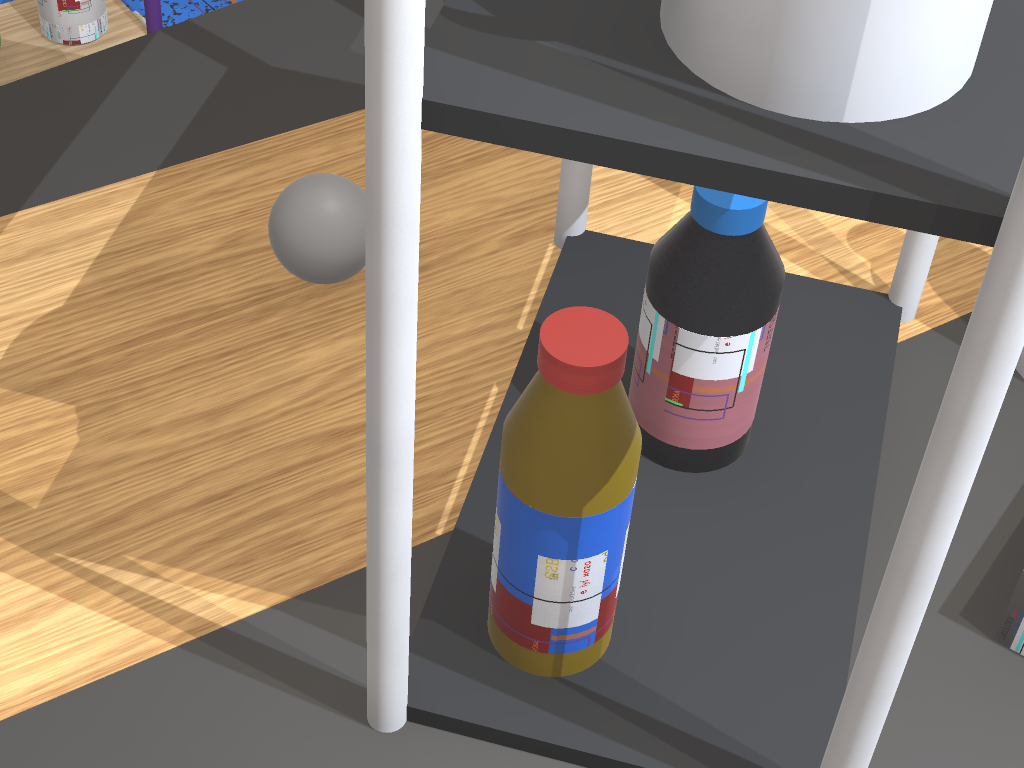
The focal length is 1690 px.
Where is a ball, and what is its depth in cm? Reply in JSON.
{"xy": [320, 228], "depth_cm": 79.6}
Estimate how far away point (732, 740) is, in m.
0.645
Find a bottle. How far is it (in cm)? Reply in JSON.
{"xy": [564, 499], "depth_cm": 58.9}
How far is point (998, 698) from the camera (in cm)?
67.9
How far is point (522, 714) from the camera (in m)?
0.648
